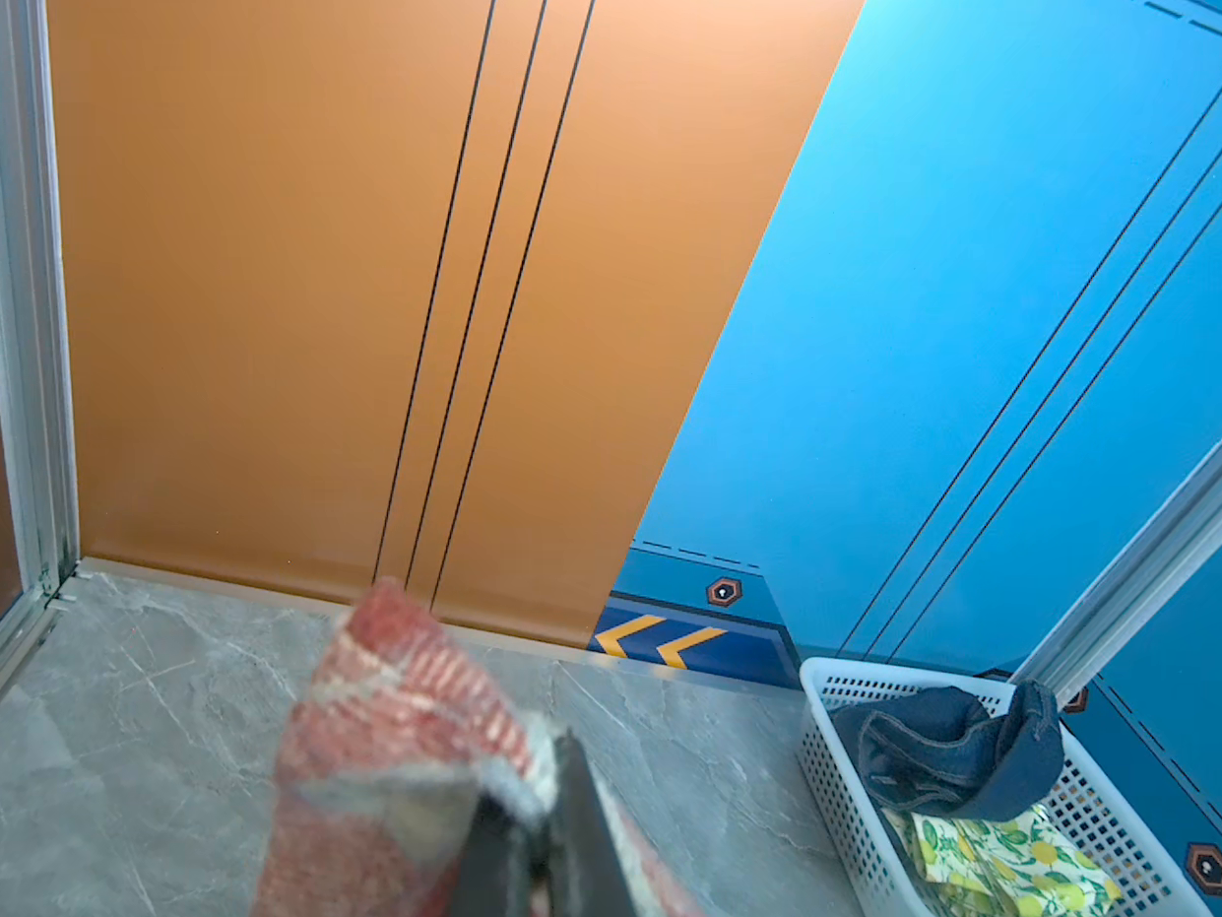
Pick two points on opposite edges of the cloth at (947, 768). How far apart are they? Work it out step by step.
True size ≈ 13.0 cm
Edges: (944, 686), (950, 816)
Size in the image = √((950 − 944)² + (816 − 686)²) = 130 px
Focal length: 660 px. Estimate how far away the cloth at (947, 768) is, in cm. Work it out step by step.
Depth = focal length × true size ÷ size in the image = 660 × 13.0 ÷ 130 = 66.0 cm
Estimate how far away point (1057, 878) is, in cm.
62.1
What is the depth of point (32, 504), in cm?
66.7
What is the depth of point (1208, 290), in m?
0.636
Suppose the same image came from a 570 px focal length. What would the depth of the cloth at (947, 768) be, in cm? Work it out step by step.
Depth = focal length × true size ÷ size in the image = 570 × 13.0 ÷ 130 = 57.0 cm
